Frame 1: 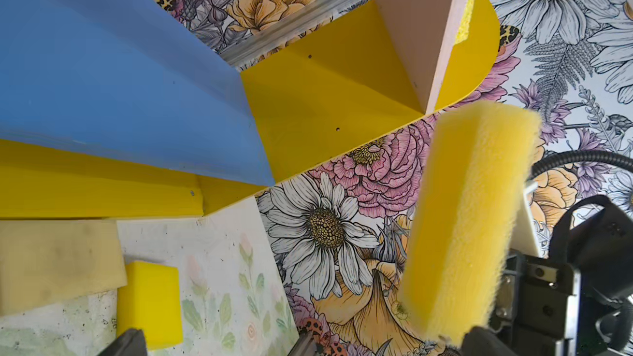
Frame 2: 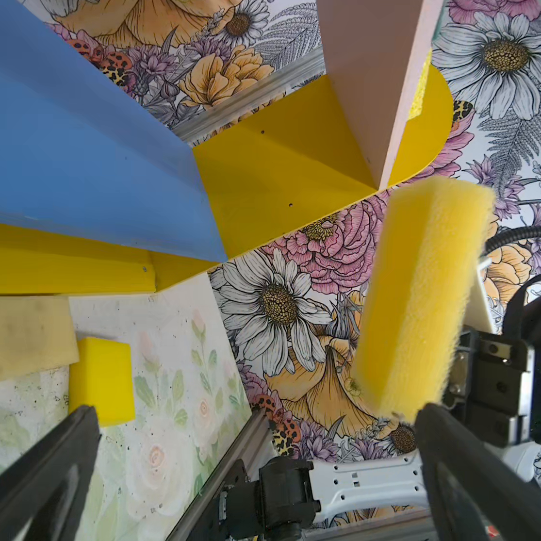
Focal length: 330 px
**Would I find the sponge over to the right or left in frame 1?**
Right.

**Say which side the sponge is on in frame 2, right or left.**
Right.

